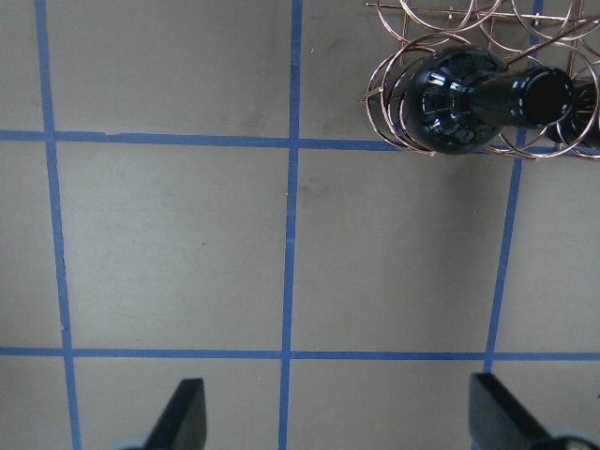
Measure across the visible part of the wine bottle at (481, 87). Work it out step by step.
Real size ≈ 6.0 cm
Edge pixels: (467, 45), (498, 134)
Size in the image = √((498 − 467)² + (134 − 45)²) = 94 px
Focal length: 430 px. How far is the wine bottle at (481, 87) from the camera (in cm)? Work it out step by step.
Depth = focal length × real size ÷ size in the image = 430 × 6.0 ÷ 94 = 27.4 cm
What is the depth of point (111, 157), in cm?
43.9
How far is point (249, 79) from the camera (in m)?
0.427
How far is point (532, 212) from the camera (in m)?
0.469
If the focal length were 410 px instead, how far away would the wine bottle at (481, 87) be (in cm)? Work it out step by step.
Depth = focal length × real size ÷ size in the image = 410 × 6.0 ÷ 94 = 26.2 cm
